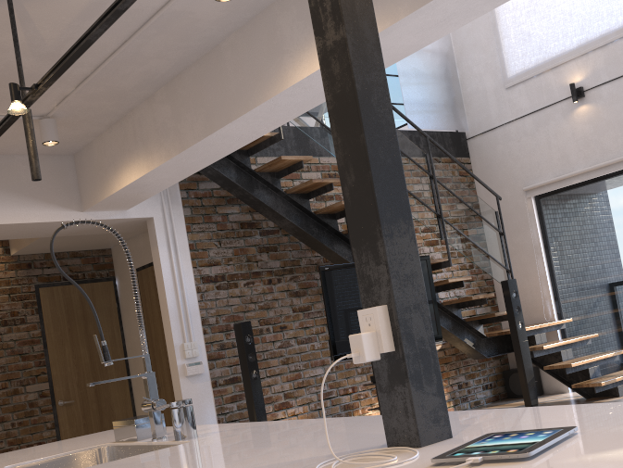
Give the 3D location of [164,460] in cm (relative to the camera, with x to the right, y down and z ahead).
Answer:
(-40, 62, 222)

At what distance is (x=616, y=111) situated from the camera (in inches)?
303

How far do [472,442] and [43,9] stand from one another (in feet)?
10.3

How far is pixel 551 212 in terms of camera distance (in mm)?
8379

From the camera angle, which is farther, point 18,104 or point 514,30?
point 514,30

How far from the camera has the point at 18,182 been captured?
604 cm

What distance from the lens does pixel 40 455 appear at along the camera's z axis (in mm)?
3130

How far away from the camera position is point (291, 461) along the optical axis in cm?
176

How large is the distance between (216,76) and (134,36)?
55 centimetres

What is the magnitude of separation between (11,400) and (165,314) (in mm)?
1916

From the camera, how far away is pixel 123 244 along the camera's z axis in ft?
9.75

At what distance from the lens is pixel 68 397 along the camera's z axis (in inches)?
301

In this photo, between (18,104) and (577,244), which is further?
(577,244)

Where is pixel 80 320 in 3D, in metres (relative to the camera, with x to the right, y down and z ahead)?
(-2.22, 0.83, 7.89)

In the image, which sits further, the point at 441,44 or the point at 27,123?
the point at 441,44

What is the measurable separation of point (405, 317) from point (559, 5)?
7.23m

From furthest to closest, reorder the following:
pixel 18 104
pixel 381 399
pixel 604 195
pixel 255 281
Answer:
pixel 604 195, pixel 255 281, pixel 18 104, pixel 381 399

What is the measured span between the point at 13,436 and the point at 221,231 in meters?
2.66

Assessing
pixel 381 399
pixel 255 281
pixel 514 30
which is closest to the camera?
pixel 381 399

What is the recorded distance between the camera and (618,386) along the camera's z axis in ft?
23.7

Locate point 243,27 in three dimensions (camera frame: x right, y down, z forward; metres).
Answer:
(-0.36, -1.09, 4.43)

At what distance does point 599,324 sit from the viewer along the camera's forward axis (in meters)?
8.00

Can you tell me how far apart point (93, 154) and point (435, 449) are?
16.1 feet
